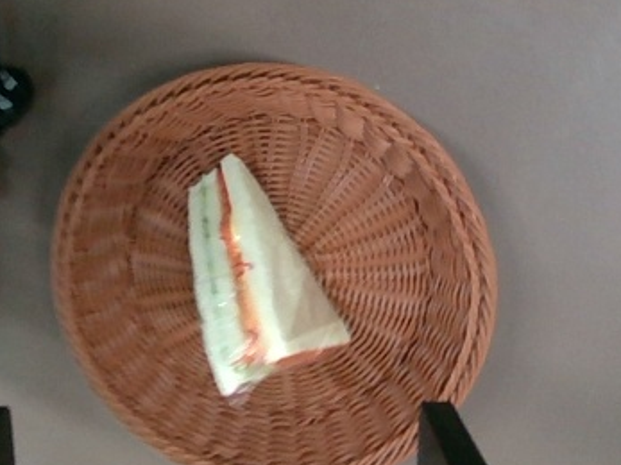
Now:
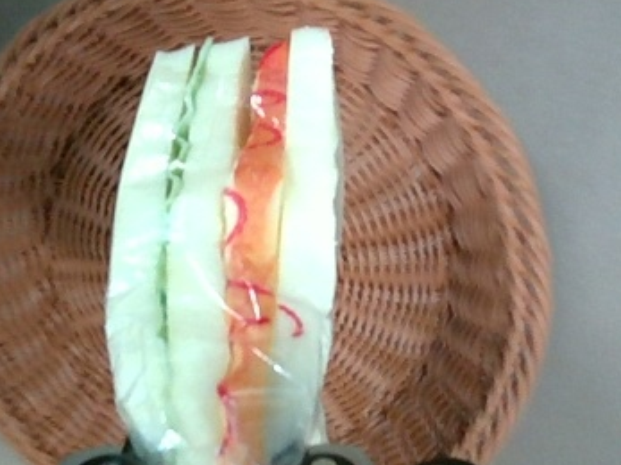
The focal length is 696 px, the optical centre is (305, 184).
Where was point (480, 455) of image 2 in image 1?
[470, 373]
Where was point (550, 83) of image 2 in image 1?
[467, 98]
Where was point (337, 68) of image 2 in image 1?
[313, 120]
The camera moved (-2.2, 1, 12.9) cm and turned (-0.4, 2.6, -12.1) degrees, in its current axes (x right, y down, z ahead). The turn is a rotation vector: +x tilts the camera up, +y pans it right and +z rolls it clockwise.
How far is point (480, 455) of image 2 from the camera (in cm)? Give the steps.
Match in image 1: (470, 373)
Lens distortion: small
With the camera's turn undone = (470, 373) rotated by (0.4, -2.6, 12.1) degrees = (395, 393)
Parallax in x = 395 − 480 = -85 px
Pixels from centre = 395 − 305 = 90 px
Depth = (focal length × move right − pixels from centre × move ahead) ÷ parallax = (696 × (-2.2) − 90 × 12.9) ÷ (-85) = (-1531.2 − 1161) ÷ (-85) = -2692.2 ÷ (-85) = 31.7 cm
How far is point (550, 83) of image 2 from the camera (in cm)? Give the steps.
Match in image 1: (467, 98)
Lens distortion: small
With the camera's turn undone = (467, 98) rotated by (0.4, -2.6, 12.1) degrees = (449, 126)
Parallax in x = 449 − 550 = -101 px
Pixels from centre = 449 − 305 = 144 px
Depth = (focal length × move right − pixels from centre × move ahead) ÷ parallax = (696 × (-2.2) − 144 × 12.9) ÷ (-101) = (-1531.2 − 1857.6) ÷ (-101) = -3388.8 ÷ (-101) = 33.6 cm
